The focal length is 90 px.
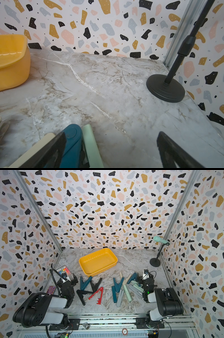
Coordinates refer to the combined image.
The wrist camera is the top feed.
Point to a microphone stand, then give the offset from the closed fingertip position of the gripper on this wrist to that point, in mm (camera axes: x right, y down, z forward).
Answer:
[165, 88], offset (159, -36, 185)

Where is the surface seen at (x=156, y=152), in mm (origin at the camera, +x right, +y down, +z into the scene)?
(83, 117, 173)

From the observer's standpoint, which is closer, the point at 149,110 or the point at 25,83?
the point at 149,110

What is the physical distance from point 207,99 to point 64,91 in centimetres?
44.8

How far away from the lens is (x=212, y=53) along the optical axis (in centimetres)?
30.2

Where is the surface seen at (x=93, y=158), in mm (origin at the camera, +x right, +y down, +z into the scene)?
(-26, 99, 134)

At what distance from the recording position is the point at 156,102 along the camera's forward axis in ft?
0.861

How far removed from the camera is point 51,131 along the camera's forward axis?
0.601ft

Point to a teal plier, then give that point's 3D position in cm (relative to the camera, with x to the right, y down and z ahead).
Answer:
(71, 139), at (-6.0, 7.6, 13.9)

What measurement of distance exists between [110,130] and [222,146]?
0.228m

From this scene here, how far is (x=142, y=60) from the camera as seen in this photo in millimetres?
447

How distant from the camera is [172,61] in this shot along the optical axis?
461mm

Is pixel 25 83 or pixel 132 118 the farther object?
pixel 25 83

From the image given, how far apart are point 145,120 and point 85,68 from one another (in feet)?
0.873

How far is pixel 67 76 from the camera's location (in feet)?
1.016

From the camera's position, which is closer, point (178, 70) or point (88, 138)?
point (88, 138)

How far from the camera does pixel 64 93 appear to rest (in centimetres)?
25.5

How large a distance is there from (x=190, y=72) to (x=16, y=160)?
53.1 centimetres

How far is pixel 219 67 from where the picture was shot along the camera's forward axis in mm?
280
